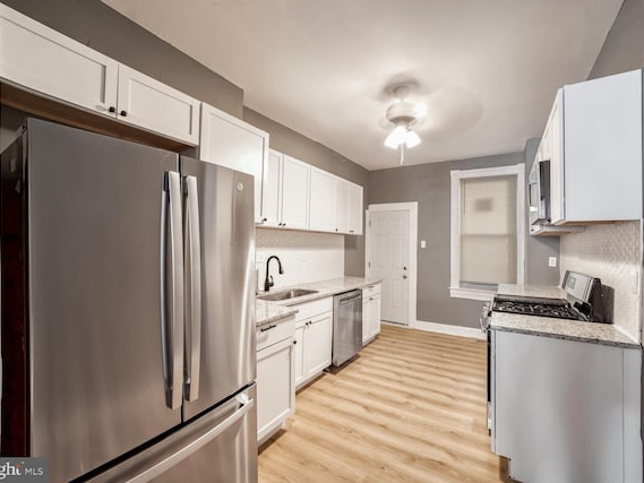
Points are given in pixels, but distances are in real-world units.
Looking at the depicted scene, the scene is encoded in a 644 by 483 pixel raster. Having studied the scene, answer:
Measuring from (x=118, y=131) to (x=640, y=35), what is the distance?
9.15 feet

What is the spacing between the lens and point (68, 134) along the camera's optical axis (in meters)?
0.93

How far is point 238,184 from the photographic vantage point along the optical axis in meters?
1.43

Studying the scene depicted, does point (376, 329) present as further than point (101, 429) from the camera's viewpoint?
Yes

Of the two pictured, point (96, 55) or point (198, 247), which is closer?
point (198, 247)

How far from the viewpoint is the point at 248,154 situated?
7.62 feet

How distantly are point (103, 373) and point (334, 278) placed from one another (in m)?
3.47

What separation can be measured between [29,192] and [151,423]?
88 centimetres

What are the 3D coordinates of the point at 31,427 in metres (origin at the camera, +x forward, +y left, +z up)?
(0.85, 0.83, -0.53)

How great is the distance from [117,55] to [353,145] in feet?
9.24

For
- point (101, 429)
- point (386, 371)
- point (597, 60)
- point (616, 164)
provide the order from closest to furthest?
point (101, 429) → point (616, 164) → point (597, 60) → point (386, 371)

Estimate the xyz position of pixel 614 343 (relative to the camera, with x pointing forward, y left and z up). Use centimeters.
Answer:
(135, -144, -50)

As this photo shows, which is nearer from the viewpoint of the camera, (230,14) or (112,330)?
(112,330)

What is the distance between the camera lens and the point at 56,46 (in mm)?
1321

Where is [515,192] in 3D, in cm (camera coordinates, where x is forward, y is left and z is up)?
(408, -284, 71)

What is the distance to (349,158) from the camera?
4634mm

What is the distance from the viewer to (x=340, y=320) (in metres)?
3.13

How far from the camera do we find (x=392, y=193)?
507 centimetres

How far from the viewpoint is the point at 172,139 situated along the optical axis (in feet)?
5.98

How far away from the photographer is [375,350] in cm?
378

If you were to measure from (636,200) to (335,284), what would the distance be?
282 cm

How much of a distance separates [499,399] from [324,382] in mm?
1698

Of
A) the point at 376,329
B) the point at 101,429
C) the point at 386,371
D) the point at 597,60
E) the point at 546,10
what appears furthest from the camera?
the point at 376,329
